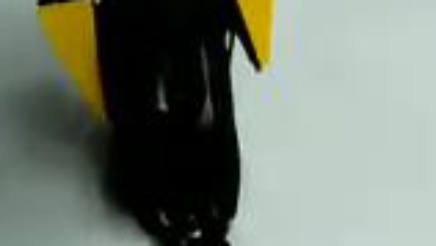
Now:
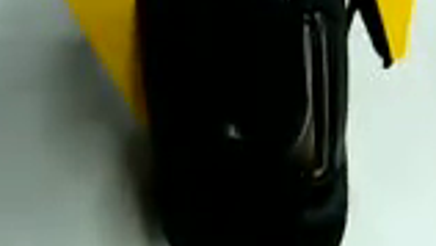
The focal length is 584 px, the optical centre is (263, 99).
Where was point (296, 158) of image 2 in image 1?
[203, 129]
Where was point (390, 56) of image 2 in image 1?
[259, 63]
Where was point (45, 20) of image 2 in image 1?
[5, 78]
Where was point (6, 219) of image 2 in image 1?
[4, 214]
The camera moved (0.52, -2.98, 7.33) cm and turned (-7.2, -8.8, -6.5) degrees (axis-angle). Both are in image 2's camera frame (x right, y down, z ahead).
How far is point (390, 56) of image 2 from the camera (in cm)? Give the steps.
Same point in image 1: (259, 63)
Lens distortion: small
Without the rotation = (259, 63) rotated by (7.2, 8.8, 6.5) degrees = (358, -8)
Shift in y = -8 − 56 = -64 px
Pixels from centre = -8 − 99 = -107 px
Depth = (focal length × move down − pixels from centre × move ahead) / shift = (584 × (-2.98) − (-107) × 7.33) / (-64) = (-1740.32 − (-784.31)) / (-64) = -956.01 / (-64) = 14.9 cm
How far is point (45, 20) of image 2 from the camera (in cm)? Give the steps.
Same point in image 1: (5, 78)
Lens distortion: too large to triangulate
Depth ≈ 25.0 cm
